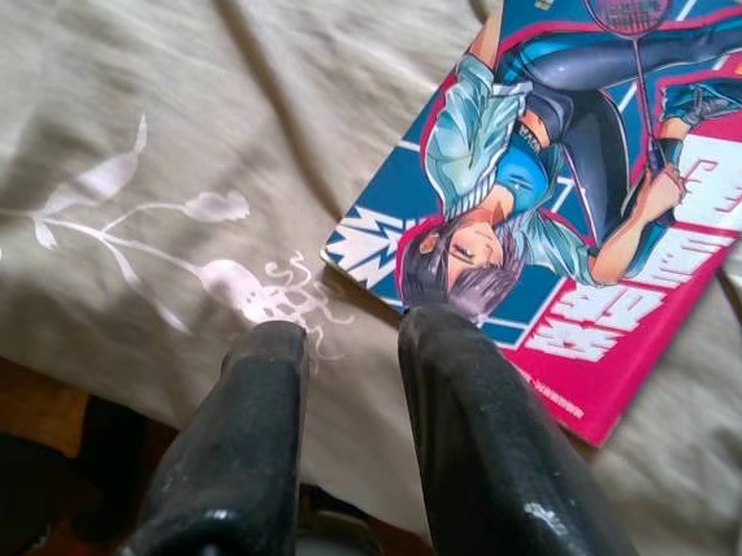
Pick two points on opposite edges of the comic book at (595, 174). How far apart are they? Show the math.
Real size ≈ 15.2 cm
Endpoints: (448, 73), (721, 261)
Apparent size = sqrt((721 - 448)^2 + (261 - 73)^2) = 331 px
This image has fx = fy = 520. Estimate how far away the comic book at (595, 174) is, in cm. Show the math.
Depth = focal length * real size / apparent size = 520 * 15.2 / 331 = 23.9 cm
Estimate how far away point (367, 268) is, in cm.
24.2
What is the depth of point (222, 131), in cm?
25.7
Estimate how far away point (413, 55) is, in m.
0.268
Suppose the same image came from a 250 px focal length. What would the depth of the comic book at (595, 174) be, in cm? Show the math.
Depth = focal length * real size / apparent size = 250 * 15.2 / 331 = 11.5 cm
